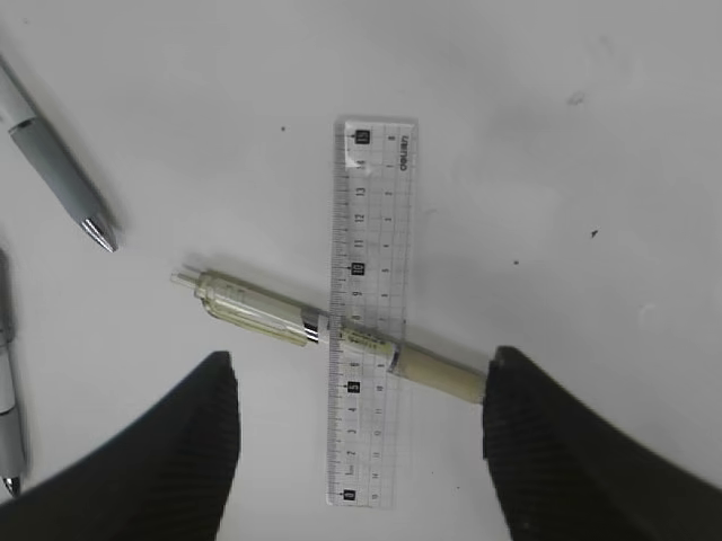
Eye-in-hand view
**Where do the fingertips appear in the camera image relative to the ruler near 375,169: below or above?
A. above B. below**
B.

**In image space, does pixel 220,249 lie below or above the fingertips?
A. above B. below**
A.

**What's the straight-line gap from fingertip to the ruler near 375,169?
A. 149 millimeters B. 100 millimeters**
B.

